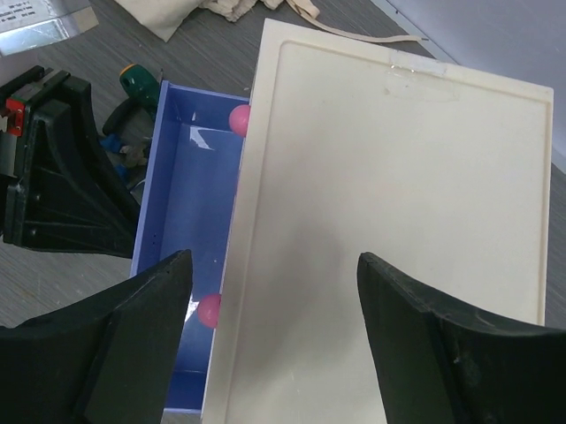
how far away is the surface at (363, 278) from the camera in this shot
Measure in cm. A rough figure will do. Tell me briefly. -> 14 centimetres.
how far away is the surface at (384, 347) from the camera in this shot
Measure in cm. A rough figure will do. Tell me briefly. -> 11 centimetres.
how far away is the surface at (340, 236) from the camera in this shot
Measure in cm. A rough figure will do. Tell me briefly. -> 17 centimetres.
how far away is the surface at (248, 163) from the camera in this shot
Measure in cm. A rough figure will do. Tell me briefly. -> 16 centimetres.
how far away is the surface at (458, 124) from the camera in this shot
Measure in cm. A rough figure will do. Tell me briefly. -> 19 centimetres.
